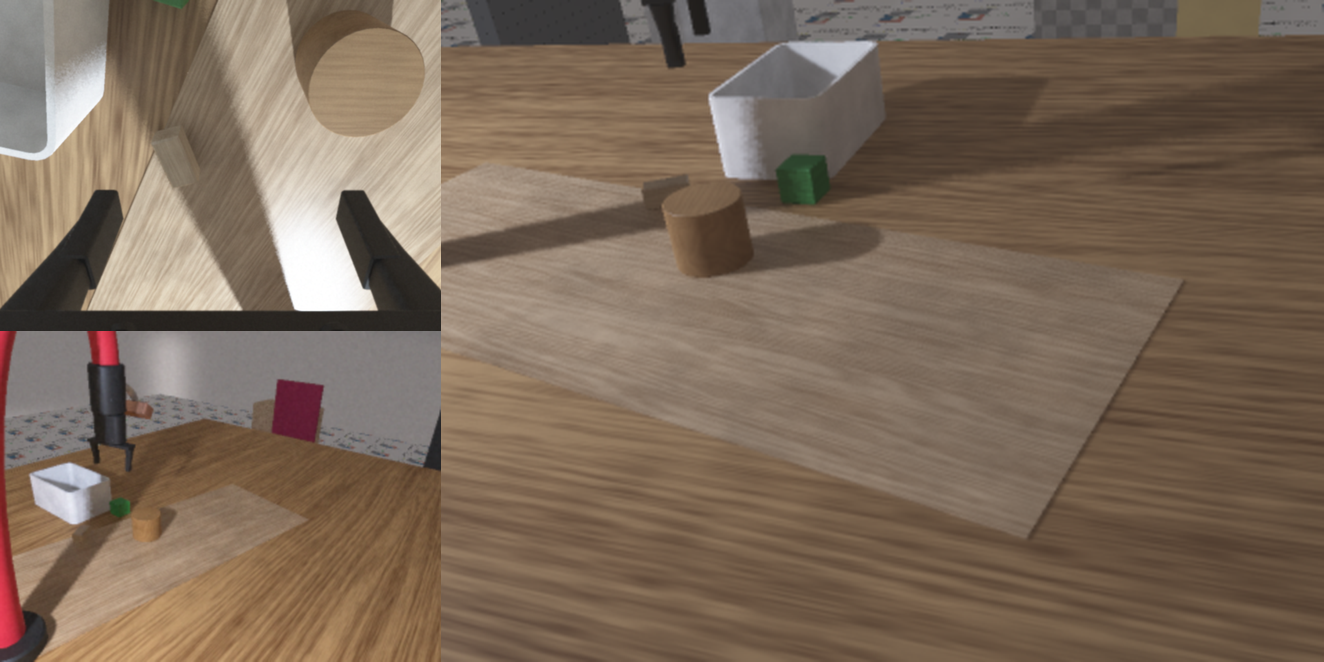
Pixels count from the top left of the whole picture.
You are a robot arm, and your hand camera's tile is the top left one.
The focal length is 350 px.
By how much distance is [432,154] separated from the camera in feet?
0.79

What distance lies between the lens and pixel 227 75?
218mm

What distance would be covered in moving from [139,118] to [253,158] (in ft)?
0.27

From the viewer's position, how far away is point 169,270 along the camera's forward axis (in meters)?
0.32

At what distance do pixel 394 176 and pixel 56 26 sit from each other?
22.9 cm

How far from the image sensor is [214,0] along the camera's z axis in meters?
0.20

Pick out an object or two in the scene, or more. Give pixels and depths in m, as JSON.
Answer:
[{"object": "cylinder", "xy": [358, 73], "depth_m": 0.166}, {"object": "block", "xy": [176, 156], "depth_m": 0.230}]

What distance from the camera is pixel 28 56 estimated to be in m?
0.22

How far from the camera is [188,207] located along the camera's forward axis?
276 millimetres

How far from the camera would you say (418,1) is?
0.19m

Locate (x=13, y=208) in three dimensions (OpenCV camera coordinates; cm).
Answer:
(-16.5, 3.4, 28.6)

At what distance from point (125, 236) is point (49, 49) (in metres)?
0.18

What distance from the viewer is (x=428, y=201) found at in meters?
0.26

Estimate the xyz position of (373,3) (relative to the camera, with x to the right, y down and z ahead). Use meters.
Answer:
(0.084, -0.089, 0.192)
